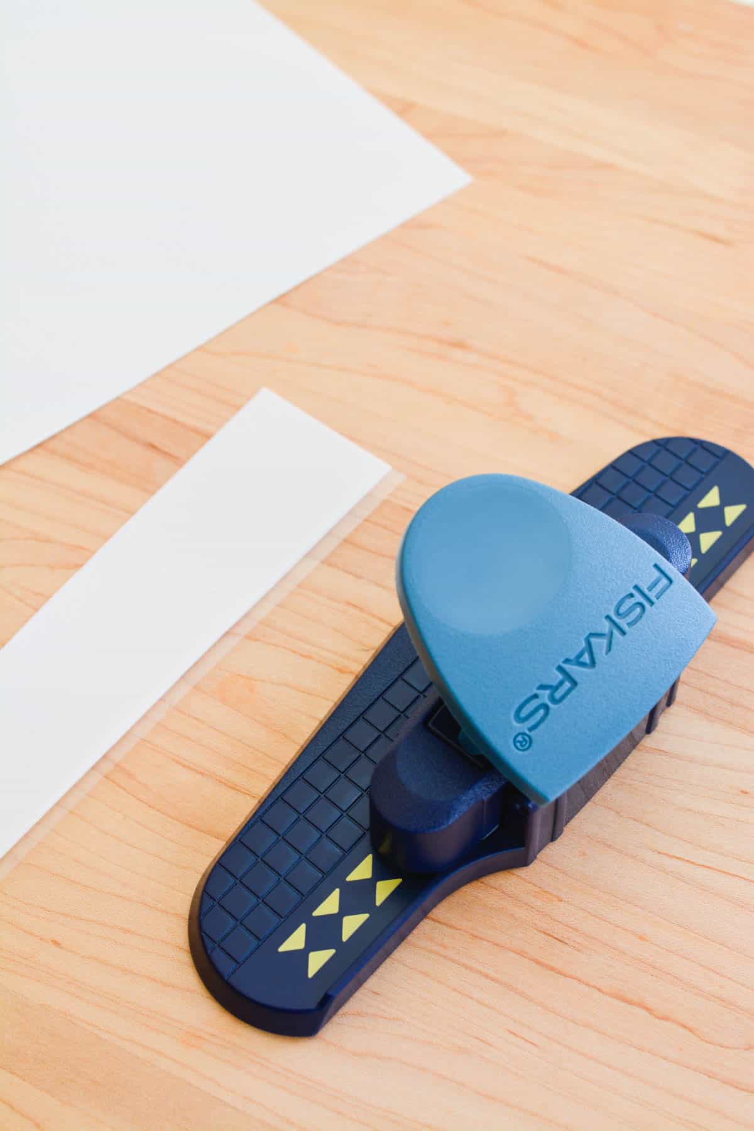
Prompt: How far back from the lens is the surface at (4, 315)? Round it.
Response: 57 cm

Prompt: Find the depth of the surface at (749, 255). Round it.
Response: 57 cm

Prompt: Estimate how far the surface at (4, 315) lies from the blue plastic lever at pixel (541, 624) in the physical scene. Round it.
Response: 24 cm

